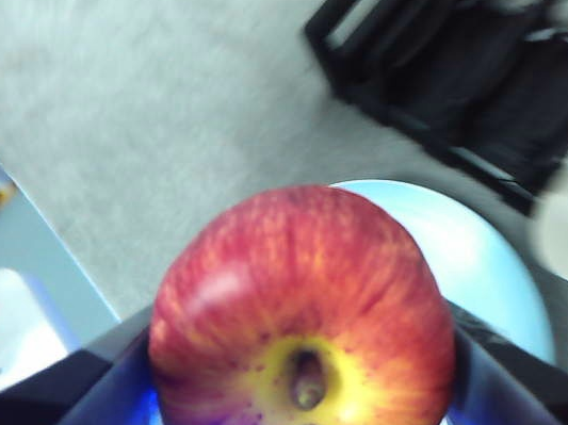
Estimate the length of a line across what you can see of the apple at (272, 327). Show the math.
Real size ≈ 6.4 cm
Edges: (150, 327), (453, 327)
Size in pixels = 453 - 150 = 303 px
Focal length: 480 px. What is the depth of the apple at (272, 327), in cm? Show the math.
Distance = focal length * real size / size in pixels = 480 * 6.4 / 303 = 10.1 cm
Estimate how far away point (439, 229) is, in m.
0.301
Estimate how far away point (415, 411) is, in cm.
9.7
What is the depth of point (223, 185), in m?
0.376
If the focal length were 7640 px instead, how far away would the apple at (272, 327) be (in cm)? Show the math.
Distance = focal length * real size / size in pixels = 7640 * 6.4 / 303 = 161.4 cm
